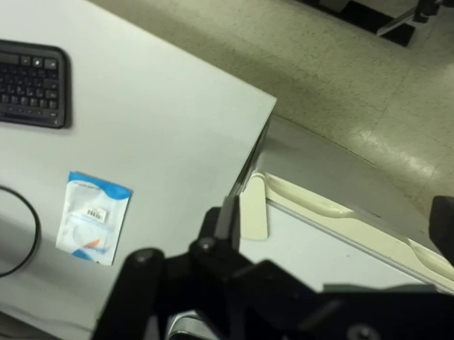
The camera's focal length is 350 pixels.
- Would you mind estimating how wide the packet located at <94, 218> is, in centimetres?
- Maybe 14.5 cm.
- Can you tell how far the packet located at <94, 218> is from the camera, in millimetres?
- I'd say 820 mm.
